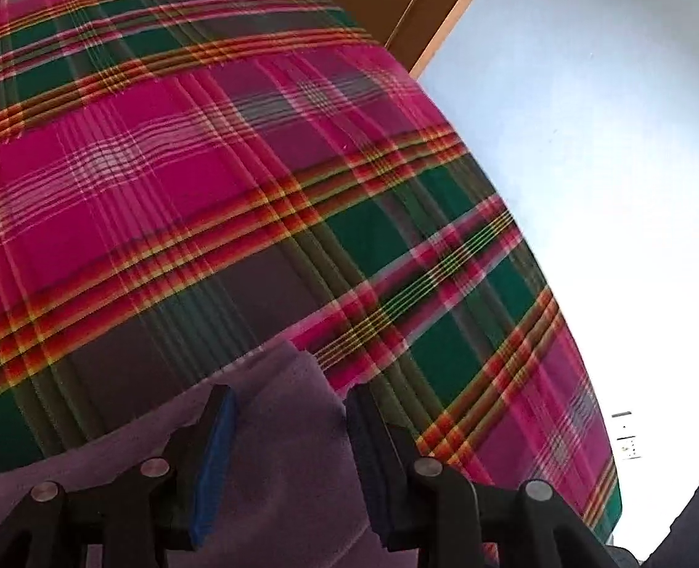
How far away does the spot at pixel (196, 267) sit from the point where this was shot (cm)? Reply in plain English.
It's about 15.8 cm away.
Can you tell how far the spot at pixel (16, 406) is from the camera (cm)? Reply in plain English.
Somewhere near 10.1 cm.
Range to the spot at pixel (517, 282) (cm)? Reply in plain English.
Roughly 24.7 cm.
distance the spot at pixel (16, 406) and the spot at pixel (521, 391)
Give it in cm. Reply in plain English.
Roughly 26.6 cm in a straight line.
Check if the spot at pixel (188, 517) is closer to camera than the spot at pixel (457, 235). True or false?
true
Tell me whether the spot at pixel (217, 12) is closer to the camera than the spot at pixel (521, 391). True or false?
false
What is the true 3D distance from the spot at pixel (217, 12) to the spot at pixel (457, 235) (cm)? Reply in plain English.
I'd say 26.4 cm.
